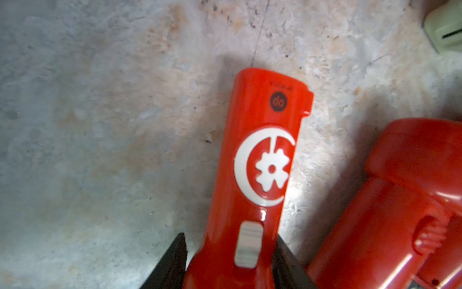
Operator question: how far should I jog the arm left/right and up/down to center on the white moon badge? Answer: Correction is 16 mm right and 62 mm up.
